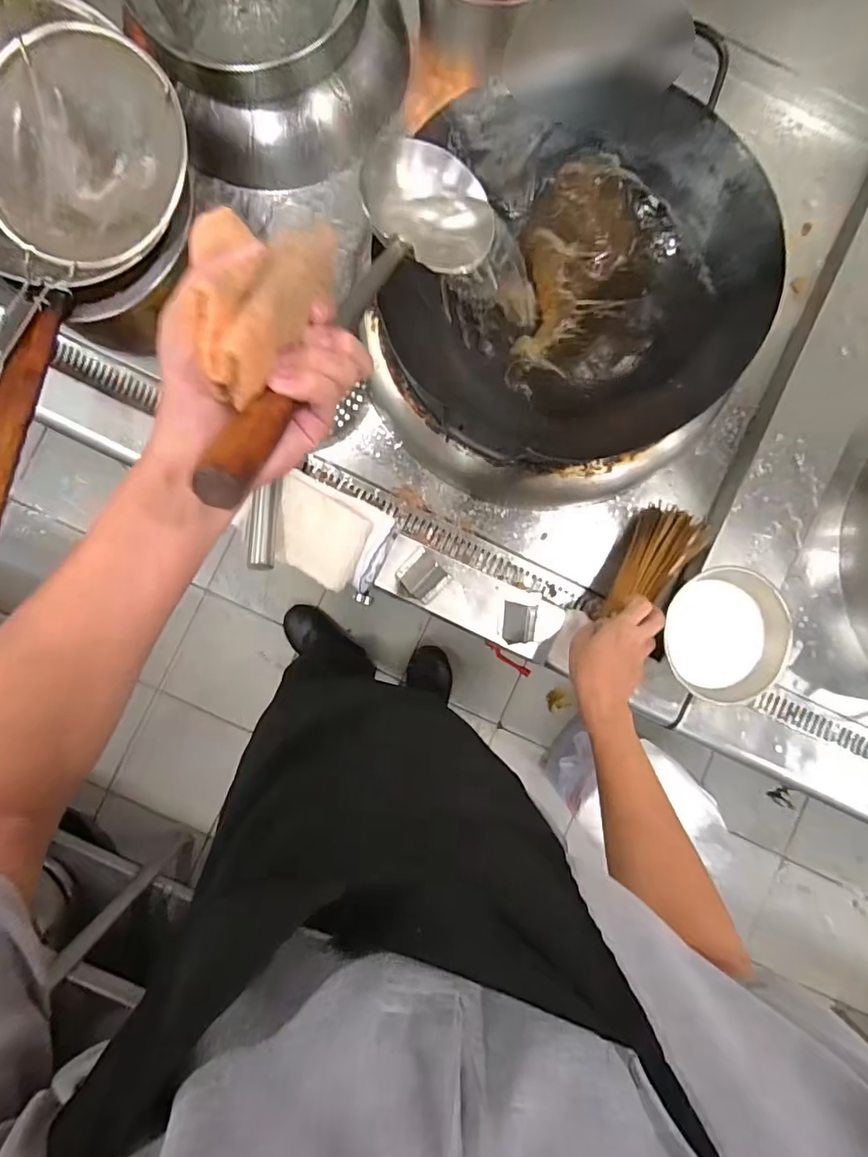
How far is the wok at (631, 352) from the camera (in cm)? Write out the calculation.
Edges: (378, 297), (782, 297)
Real span ≈ 47.4 cm
Apparent span = 782 - 378 = 404 px
Focal length ≈ 530 px
Distance = focal length * real span / apparent span = 530 * 47.4 / 404 = 62.2 cm
